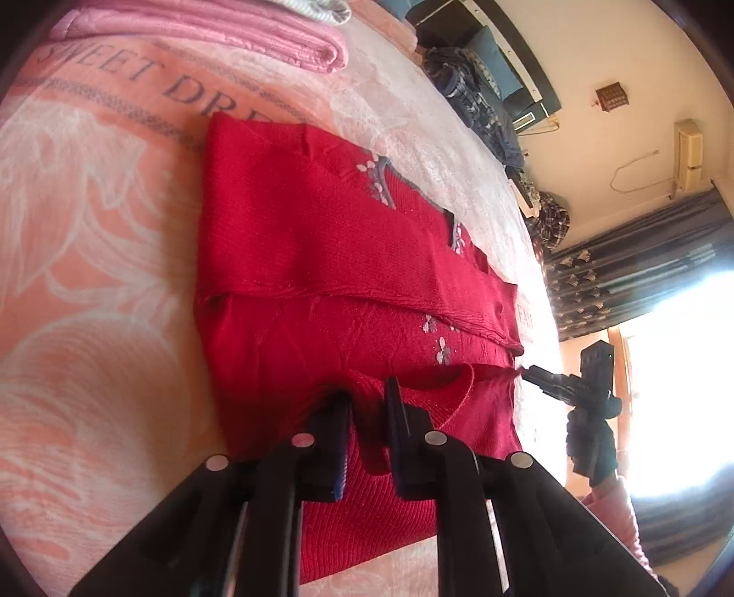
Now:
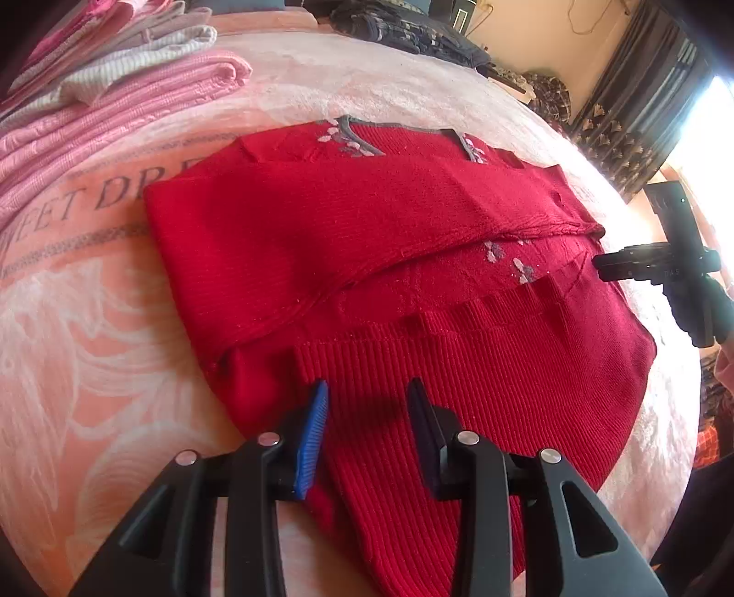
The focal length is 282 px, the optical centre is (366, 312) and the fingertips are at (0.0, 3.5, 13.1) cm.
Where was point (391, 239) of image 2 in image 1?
[368, 278]
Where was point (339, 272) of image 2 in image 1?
[325, 282]
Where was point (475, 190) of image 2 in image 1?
[441, 273]
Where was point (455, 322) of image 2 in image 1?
[380, 361]
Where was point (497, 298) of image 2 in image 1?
[415, 359]
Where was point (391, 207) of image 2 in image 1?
[379, 254]
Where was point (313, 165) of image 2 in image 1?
[343, 185]
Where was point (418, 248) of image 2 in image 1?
[383, 295]
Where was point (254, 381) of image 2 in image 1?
[233, 329]
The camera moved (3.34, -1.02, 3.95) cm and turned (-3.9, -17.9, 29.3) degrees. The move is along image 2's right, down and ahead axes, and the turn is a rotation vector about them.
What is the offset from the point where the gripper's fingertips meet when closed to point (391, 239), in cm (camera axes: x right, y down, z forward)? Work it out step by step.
Same point in image 1: (368, 278)
Lens distortion: small
Without the rotation = (368, 278) rotated by (3.9, 17.9, -29.3) degrees = (432, 238)
Parallax in x = 432 − 391 = 41 px
Pixels from centre = 432 − 366 = 66 px
Depth = (focal length × move right − pixels from centre × move ahead) ÷ parallax = (282 × 3.34 − 66 × 3.95) ÷ 41 = (941.88 − 260.7) ÷ 41 = 681.18 ÷ 41 = 16.6 cm
Right of the camera = (x − centre x) × depth ÷ focal length = (391 − 366) × 16.6 ÷ 282 = 1.5 cm
Down from the camera = (y − centre y) × depth ÷ focal length = (239 − 312) × 16.6 ÷ 282 = -4.3 cm
From the fingertips = (right, down, depth) − fingertips = (1.5, -4.3, 16.6) − (0.0, 3.5, 13.1) = (1.5, -7.8, 3.5) cm
Between the fingers? no
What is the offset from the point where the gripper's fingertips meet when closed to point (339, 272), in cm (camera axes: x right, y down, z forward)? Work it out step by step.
Same point in image 1: (325, 282)
Lens distortion: small
Without the rotation = (325, 282) rotated by (3.9, 17.9, -29.3) degrees = (396, 265)
Parallax in x = 396 − 339 = 57 px
Pixels from centre = 396 − 366 = 30 px
Depth = (focal length × move right − pixels from centre × move ahead) ÷ parallax = (282 × 3.34 − 30 × 3.95) ÷ 57 = (941.88 − 118.5) ÷ 57 = 823.38 ÷ 57 = 14.4 cm
Right of the camera = (x − centre x) × depth ÷ focal length = (339 − 366) × 14.4 ÷ 282 = -1.4 cm
Down from the camera = (y − centre y) × depth ÷ focal length = (272 − 312) × 14.4 ÷ 282 = -2.0 cm
From the fingertips = (right, down, depth) − fingertips = (-1.4, -2.0, 14.4) − (0.0, 3.5, 13.1) = (-1.4, -5.5, 1.3) cm
Between the fingers? no
